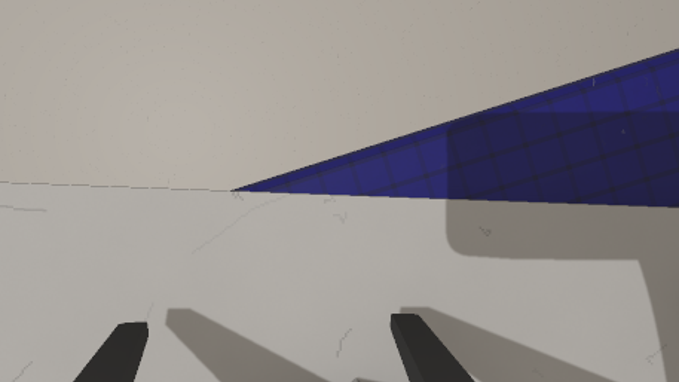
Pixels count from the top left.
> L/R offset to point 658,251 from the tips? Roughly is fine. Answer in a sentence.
The side offset from the fingertips to point 658,251 works out to 108 millimetres right.
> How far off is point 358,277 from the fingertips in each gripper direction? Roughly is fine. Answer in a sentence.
The arm brings its fingertips to point 358,277 by translating the gripper 25 millimetres right, 7 millimetres up and 10 millimetres forward.
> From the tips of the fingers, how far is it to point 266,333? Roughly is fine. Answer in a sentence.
The gap between the jaw tips and point 266,333 is about 12 millimetres.
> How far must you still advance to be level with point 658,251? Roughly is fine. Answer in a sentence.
The approach depth from the fingertips to point 658,251 is about 5 millimetres.
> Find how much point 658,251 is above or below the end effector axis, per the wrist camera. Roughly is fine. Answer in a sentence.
Relative to where the jaws point in the wrist view, point 658,251 is 16 millimetres up.
